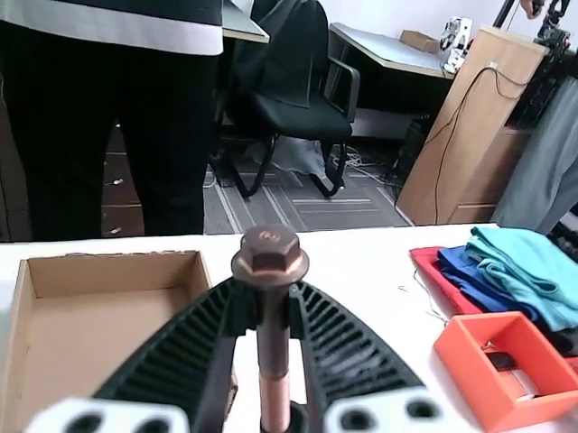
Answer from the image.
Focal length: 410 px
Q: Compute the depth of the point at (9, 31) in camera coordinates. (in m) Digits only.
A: 0.676
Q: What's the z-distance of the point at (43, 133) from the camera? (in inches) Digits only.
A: 31.9
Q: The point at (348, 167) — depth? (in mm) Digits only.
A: 2197
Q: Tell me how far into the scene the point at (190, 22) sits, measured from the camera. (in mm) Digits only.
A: 684
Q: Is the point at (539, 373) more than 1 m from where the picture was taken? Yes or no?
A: no
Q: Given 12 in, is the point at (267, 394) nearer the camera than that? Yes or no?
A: yes
